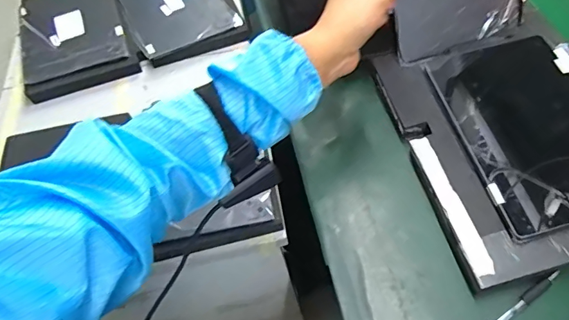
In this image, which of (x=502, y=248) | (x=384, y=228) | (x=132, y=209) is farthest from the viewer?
(x=384, y=228)

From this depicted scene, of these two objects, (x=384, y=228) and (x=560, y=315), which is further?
(x=384, y=228)

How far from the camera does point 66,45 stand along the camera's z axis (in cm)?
82.1

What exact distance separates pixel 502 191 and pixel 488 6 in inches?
10.23

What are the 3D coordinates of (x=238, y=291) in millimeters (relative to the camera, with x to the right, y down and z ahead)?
(-73, 223, 751)

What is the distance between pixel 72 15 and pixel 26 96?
0.18m

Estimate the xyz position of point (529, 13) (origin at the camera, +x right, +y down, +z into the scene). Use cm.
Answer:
(35.0, -20.9, 57.3)

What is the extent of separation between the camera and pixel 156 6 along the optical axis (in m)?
0.87

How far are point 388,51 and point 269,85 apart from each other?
9.16 inches

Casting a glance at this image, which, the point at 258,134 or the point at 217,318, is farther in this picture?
the point at 217,318

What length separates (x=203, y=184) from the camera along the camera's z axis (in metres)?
0.41

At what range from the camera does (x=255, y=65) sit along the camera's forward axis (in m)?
0.40

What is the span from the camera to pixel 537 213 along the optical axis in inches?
16.04

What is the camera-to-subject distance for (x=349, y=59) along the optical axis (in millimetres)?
443

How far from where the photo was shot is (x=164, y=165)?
38.4 cm

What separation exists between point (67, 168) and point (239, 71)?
0.15 m

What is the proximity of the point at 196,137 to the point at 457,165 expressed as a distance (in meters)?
0.28

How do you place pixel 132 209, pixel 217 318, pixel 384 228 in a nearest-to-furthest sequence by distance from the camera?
pixel 132 209
pixel 384 228
pixel 217 318

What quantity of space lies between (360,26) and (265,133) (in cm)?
14.1

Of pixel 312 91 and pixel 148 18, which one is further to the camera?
pixel 148 18

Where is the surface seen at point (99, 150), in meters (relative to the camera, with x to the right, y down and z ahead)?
(-0.138, -0.007, 0.355)

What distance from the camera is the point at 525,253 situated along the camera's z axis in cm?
39.8

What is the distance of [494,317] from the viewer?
1.286 ft
